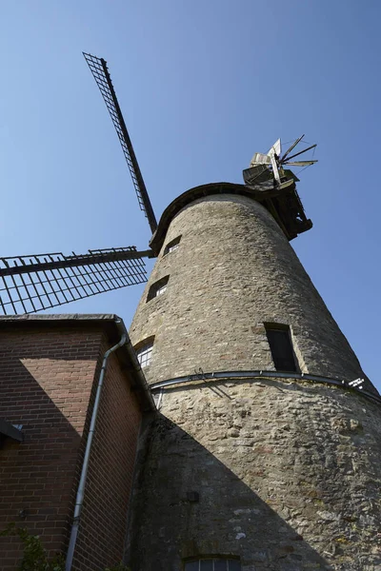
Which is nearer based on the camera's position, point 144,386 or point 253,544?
point 253,544

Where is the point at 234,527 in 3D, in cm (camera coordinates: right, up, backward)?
(60, -330, -571)

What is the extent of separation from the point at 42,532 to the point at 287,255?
9300mm

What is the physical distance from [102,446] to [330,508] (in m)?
3.28

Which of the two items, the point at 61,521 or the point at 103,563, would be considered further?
the point at 103,563

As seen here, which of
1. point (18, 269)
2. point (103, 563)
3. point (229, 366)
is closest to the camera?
point (103, 563)

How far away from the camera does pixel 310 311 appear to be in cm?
961

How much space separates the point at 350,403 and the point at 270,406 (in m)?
1.51

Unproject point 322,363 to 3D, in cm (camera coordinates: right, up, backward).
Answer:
(254, -149, -808)

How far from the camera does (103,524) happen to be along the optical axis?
5.62 m

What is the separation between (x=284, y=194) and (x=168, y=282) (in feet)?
26.2

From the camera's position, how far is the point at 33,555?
420 cm

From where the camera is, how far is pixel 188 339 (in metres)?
8.75

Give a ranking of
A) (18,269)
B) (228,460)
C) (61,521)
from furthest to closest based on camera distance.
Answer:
(18,269), (228,460), (61,521)

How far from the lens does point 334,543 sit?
5496 millimetres

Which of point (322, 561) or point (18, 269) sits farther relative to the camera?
point (18, 269)

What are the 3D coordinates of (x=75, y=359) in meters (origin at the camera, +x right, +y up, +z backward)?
(-1.69, -1.08, -6.16)

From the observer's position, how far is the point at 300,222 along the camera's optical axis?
18219 millimetres

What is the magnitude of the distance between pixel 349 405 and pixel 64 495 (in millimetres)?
4909

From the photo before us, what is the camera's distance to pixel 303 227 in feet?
60.2

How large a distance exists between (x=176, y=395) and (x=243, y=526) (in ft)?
8.33

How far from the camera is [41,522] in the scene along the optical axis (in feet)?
15.1

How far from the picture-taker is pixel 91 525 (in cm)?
523
